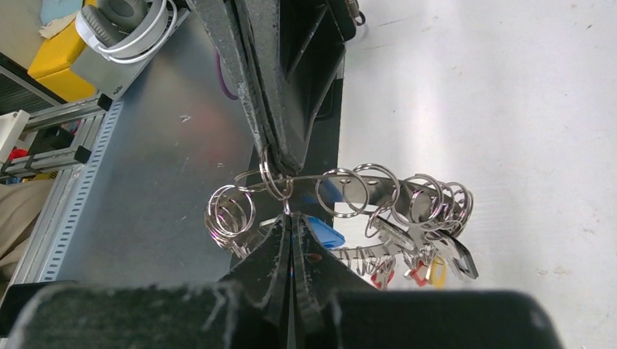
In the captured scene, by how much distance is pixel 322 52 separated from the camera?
0.574 ft

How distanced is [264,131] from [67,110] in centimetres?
79.0

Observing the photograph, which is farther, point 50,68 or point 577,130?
point 50,68

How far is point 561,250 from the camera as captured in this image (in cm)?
30.5

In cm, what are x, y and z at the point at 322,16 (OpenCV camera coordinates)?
(0.6, -7.3, 16.6)

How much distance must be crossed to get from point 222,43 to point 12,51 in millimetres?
2674

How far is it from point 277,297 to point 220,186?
1.433ft

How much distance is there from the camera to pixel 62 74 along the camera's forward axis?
2027 millimetres

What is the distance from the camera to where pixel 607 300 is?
27.9 centimetres

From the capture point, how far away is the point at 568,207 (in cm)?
31.7

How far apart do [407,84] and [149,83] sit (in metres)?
0.496

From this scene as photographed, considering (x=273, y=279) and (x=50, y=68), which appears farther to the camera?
(x=50, y=68)

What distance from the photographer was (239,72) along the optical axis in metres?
0.142

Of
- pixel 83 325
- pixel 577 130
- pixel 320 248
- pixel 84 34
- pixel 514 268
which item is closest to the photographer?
pixel 83 325

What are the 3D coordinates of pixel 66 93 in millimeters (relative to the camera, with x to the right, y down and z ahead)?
(-1527, -515, 2188)

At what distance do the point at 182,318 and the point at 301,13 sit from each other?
157 mm

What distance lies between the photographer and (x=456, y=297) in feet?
0.109

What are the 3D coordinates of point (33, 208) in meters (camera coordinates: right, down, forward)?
(-0.564, 0.070, 0.705)

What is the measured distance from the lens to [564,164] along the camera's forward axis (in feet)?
1.098

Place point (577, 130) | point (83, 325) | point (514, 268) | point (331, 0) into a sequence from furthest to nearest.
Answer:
point (577, 130), point (514, 268), point (331, 0), point (83, 325)

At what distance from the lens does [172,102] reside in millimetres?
626

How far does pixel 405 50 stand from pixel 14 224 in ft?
2.650

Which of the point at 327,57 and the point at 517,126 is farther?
the point at 517,126
